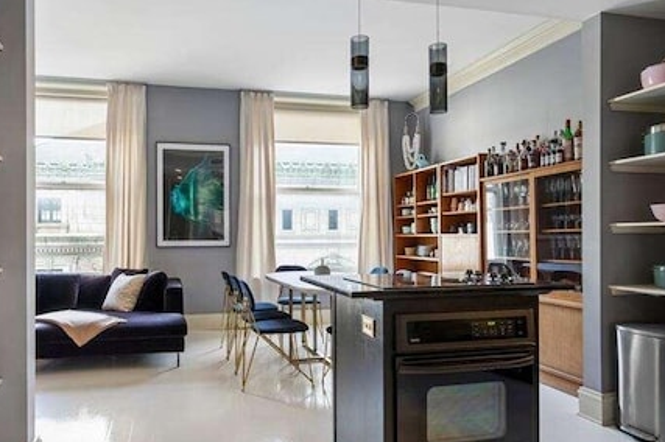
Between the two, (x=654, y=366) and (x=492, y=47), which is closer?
(x=654, y=366)

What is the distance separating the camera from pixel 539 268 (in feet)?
14.4

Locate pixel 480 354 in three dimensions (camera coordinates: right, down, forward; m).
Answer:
(0.64, 0.58, 2.33)

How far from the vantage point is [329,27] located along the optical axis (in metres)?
4.65

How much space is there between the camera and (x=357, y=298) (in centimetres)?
218

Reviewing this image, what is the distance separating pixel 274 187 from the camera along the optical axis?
6.59 meters

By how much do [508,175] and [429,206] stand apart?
1640 millimetres

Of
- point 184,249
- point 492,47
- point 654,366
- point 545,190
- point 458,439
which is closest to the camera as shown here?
point 458,439

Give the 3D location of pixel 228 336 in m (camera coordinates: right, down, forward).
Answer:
(-1.11, 1.23, 5.42)

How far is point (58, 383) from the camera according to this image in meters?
3.90

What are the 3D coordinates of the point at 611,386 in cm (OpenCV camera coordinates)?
(172, 104, 339)

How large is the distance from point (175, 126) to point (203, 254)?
159cm

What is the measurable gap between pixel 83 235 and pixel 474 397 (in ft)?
17.1

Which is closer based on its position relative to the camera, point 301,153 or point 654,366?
point 654,366

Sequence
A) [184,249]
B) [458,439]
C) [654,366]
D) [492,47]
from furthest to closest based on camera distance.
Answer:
[184,249] > [492,47] > [654,366] > [458,439]

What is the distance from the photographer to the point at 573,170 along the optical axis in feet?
13.4

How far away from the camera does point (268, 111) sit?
6.57m

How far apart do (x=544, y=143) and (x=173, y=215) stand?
4.08 m

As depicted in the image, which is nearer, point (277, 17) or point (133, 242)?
point (277, 17)

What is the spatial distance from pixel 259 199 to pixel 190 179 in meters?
0.88

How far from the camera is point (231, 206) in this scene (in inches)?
255

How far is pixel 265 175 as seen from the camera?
6.53m

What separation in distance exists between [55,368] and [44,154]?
277cm
